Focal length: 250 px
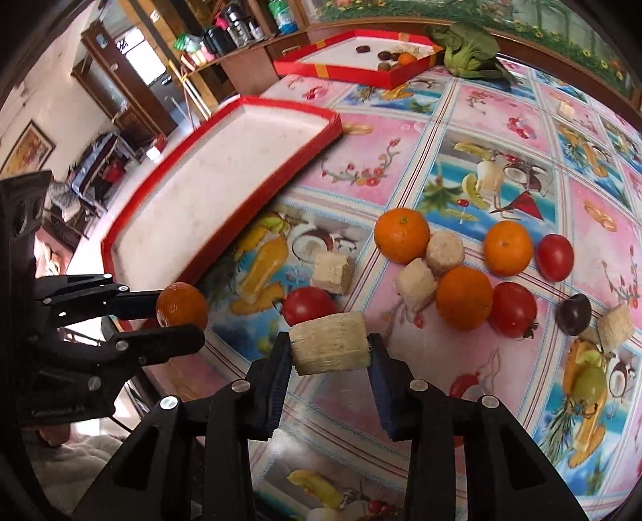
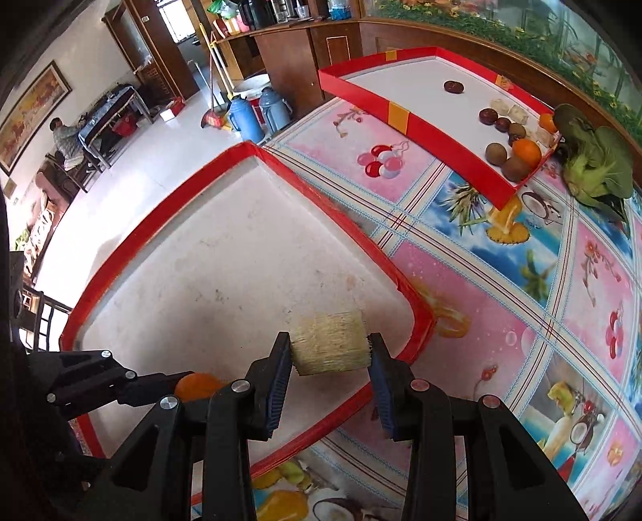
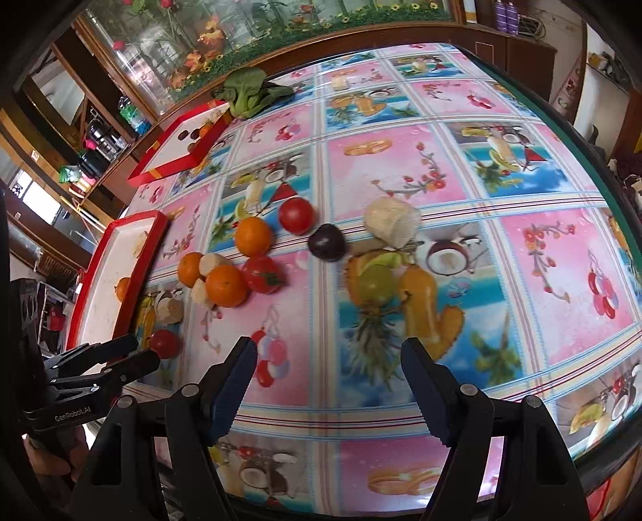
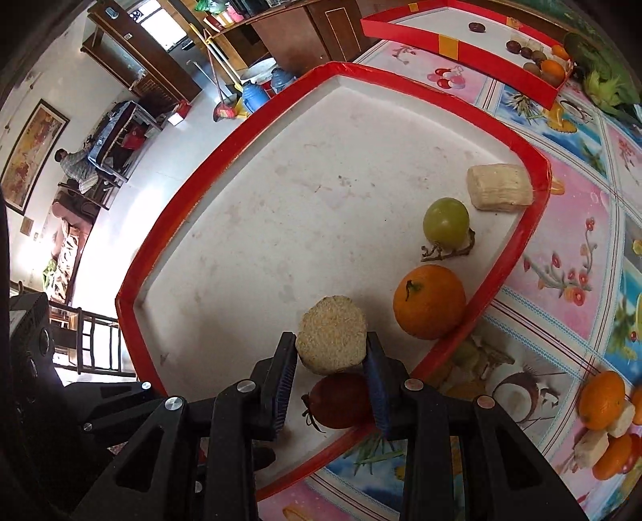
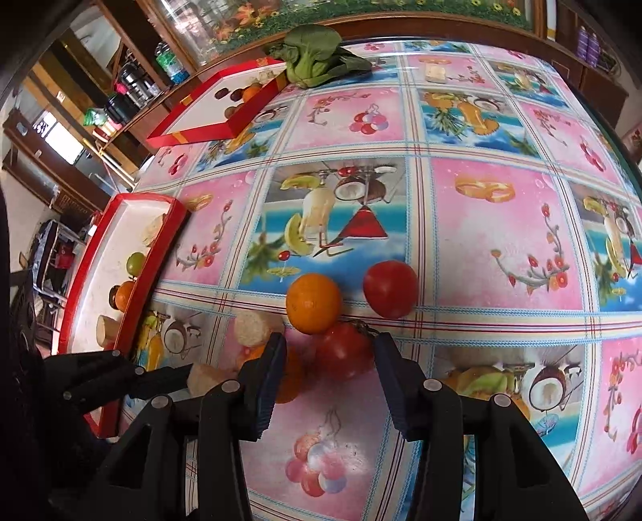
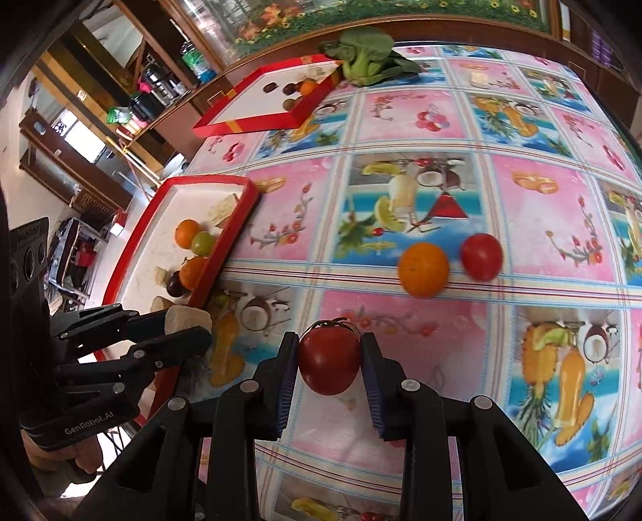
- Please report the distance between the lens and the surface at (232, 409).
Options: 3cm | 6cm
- 6cm
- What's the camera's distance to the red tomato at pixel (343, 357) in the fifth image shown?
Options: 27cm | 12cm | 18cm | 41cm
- 12cm
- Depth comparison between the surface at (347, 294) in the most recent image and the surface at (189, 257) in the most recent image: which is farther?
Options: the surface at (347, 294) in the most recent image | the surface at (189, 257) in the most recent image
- the surface at (189, 257) in the most recent image
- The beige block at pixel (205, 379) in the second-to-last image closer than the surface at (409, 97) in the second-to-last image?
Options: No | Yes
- Yes
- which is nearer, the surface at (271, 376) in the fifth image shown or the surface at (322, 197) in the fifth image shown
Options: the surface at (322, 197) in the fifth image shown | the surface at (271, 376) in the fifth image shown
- the surface at (271, 376) in the fifth image shown
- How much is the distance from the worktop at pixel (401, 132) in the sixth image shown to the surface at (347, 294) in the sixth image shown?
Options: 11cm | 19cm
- 19cm
